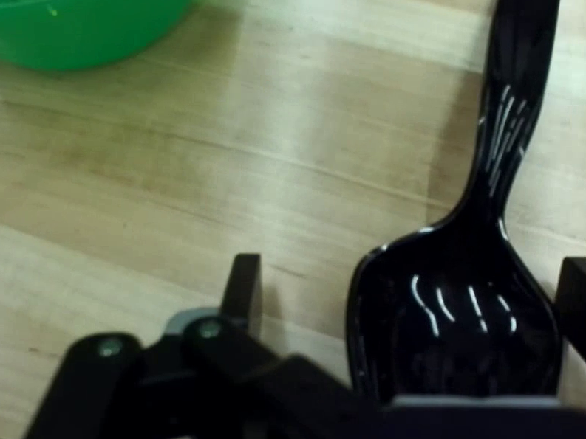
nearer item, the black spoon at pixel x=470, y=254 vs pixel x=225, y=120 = the black spoon at pixel x=470, y=254
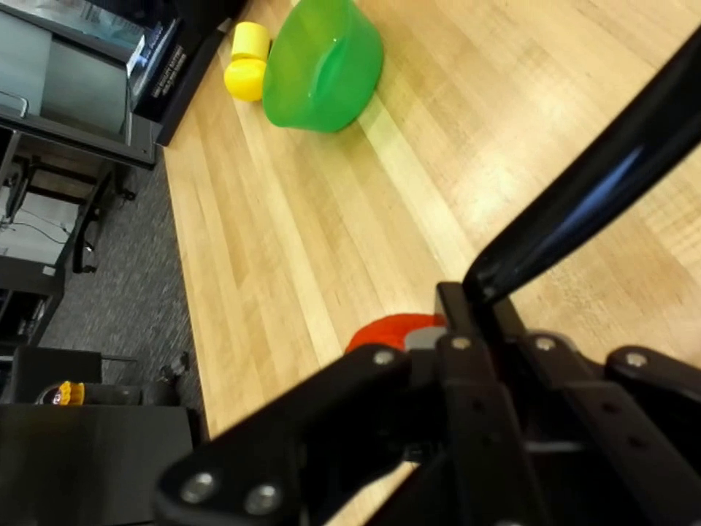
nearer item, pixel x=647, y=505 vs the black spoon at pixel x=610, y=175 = pixel x=647, y=505
